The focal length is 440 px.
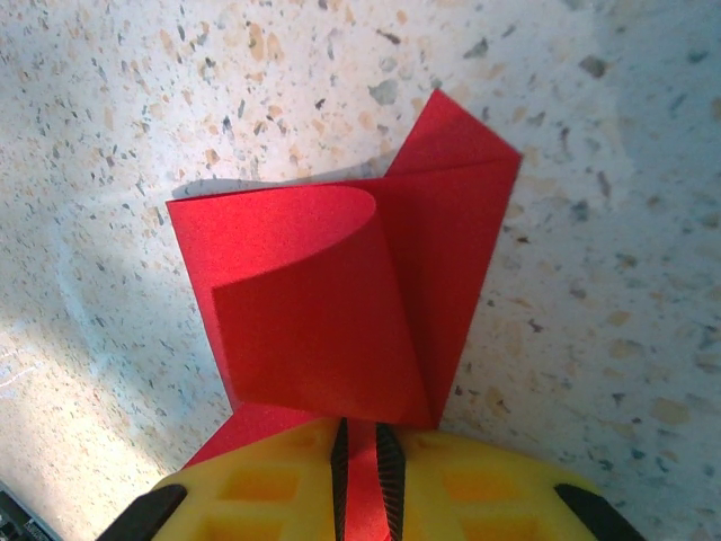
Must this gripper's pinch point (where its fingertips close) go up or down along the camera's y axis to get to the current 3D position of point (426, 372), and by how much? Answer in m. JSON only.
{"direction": "up", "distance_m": 0.018}

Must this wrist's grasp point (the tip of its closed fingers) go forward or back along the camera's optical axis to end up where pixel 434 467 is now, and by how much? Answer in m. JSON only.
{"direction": "back", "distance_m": 0.025}

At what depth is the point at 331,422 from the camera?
8.6 centimetres

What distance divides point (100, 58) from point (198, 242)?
47mm

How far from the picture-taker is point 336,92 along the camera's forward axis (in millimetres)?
69

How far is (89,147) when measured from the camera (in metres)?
0.115

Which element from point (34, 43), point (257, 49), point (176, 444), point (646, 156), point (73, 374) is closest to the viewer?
point (646, 156)

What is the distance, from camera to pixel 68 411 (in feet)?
0.717

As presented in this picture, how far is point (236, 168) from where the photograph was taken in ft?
0.287

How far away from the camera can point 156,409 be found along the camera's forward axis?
15.5 centimetres

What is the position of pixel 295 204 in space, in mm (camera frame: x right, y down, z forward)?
(-12, -13, 80)

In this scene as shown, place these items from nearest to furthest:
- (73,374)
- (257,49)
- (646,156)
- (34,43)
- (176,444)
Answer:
(646,156)
(257,49)
(34,43)
(176,444)
(73,374)

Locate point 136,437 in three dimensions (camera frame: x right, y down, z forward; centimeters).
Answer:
(-9.1, 6.6, 17.7)

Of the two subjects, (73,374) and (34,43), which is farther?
(73,374)

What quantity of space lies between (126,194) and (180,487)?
3.15 inches

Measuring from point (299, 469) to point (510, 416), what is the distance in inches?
1.39

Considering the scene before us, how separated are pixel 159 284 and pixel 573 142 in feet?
0.353

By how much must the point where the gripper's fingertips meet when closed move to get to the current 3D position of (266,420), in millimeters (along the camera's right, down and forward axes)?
(-25, 1, 14)

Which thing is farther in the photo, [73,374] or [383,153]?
[73,374]

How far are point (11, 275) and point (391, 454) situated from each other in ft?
0.642

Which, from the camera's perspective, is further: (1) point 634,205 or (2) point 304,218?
(2) point 304,218

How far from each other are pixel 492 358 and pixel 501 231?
2.1 cm

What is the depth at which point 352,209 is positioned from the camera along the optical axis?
0.072 metres

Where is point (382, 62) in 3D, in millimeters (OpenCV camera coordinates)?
(3, -30, 63)

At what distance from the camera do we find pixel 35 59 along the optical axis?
0.114m

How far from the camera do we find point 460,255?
0.214 feet

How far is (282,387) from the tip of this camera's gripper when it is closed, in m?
0.021
